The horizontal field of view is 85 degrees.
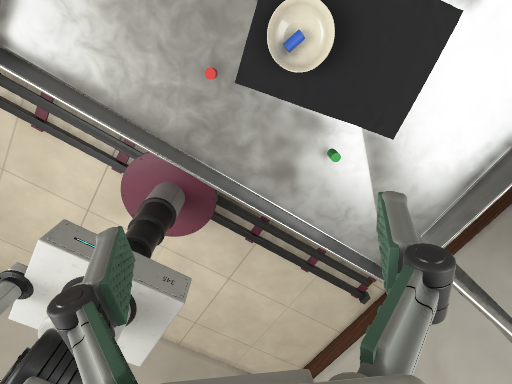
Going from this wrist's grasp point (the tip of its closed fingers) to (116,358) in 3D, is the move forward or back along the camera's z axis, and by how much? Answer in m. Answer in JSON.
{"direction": "back", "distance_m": 0.077}

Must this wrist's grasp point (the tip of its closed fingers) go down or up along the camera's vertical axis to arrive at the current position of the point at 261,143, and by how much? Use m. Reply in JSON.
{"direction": "up", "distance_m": 0.153}

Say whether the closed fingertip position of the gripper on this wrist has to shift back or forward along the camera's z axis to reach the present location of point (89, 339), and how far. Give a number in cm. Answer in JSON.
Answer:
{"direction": "back", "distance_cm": 7.0}

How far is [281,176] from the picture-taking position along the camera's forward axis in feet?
2.66

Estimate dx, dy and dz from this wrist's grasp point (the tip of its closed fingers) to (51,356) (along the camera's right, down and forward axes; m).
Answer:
(-0.390, 0.296, 0.380)

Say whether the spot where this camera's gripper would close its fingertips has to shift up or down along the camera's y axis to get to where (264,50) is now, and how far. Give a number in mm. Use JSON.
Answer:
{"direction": "up", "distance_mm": 361}

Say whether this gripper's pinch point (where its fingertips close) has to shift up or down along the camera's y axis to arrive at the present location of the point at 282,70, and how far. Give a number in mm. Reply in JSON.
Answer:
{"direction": "up", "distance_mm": 321}

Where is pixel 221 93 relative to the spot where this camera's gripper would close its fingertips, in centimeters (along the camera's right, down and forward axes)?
(-8.5, -27.2, 55.7)

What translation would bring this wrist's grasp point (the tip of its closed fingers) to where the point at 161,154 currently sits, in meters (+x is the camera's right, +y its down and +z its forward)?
(-0.232, -0.113, 0.537)

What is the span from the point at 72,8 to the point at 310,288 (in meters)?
1.92

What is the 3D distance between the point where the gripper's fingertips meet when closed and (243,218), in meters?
1.56

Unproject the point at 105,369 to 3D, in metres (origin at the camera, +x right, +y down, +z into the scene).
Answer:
(-0.042, 0.049, 0.077)

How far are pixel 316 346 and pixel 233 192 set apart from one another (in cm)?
200.1

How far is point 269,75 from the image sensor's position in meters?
0.70

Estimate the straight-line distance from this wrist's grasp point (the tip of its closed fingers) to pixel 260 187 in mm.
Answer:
667

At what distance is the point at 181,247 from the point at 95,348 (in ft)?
5.99

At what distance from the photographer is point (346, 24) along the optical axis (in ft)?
2.14

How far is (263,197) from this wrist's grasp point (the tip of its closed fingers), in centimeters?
68.0

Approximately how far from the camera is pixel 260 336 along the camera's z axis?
2.18 metres

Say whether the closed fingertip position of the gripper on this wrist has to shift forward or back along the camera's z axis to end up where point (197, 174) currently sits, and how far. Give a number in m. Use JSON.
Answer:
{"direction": "forward", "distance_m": 0.560}
